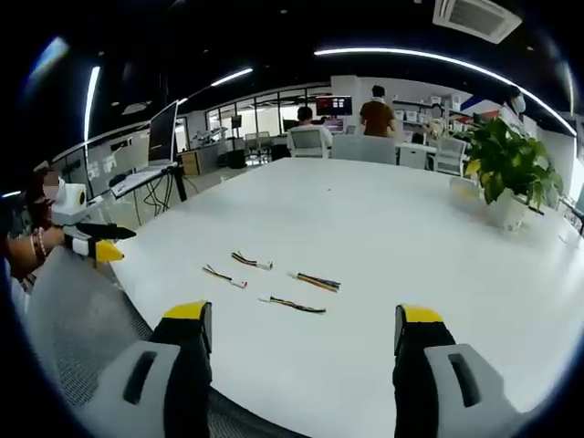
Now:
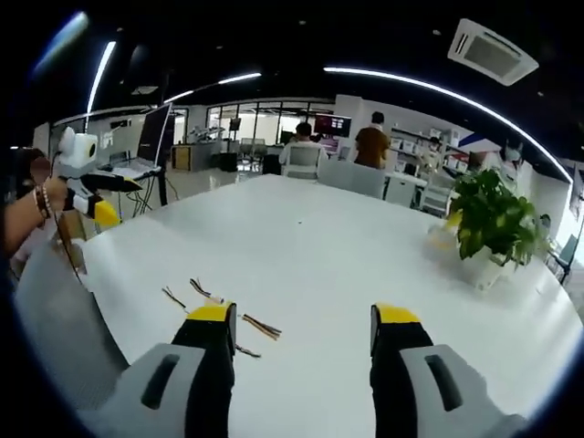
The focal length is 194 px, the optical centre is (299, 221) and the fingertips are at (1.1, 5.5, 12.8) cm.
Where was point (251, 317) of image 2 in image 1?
[306, 275]
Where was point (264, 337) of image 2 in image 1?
[323, 291]
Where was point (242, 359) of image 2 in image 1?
[303, 317]
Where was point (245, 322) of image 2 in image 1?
[301, 281]
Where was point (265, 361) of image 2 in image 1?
[327, 315]
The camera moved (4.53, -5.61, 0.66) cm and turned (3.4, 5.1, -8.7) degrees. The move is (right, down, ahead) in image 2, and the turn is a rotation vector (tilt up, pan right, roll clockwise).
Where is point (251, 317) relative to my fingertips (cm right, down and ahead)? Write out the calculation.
Match in image 1: (306, 275)
Lens distortion: too large to triangulate
Depth ≈ 28.5 cm
Right of the camera ≈ -7.8 cm
Down from the camera ≈ 15.7 cm
From the fingertips = (right, down, depth) − fingertips = (-7.8, 15.7, 28.5) − (1.1, 5.5, 12.8) = (-8.9, 10.2, 15.7) cm
Between the fingers? no
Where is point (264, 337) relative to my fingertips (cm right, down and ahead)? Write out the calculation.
Match in image 1: (323, 291)
Lens distortion: too large to triangulate
Depth ≈ 25.4 cm
Right of the camera ≈ -5.3 cm
Down from the camera ≈ 17.6 cm
From the fingertips = (right, down, depth) − fingertips = (-5.3, 17.6, 25.4) − (1.1, 5.5, 12.8) = (-6.4, 12.1, 12.6) cm
Between the fingers? no
